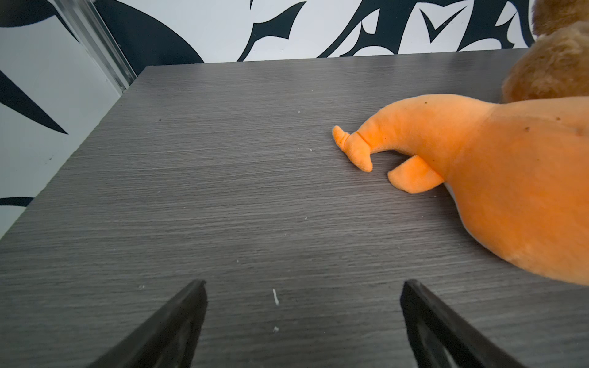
Query: What depth does the camera see point <348, 237> at, in centimeters?
Result: The camera is 17.4 cm from point <348, 237>.
Query: How far is point <152, 312> from where the picture was taken, in centimeters?
Result: I'd say 14.3 cm.
Query: Depth comparison between point <66, 66> and point <279, 273>: which is farther?
Result: Point <66, 66>, by depth.
Query: Tell me if point <471, 259> is nearer to the camera than 8 cm. Return a boolean.
Result: False
Query: Less than 40 cm from the camera: is that where point <371, 206> is? Return a boolean.
Result: True
Query: distance camera point <145, 238>
[centimeters]
Result: Depth: 17.9 cm.
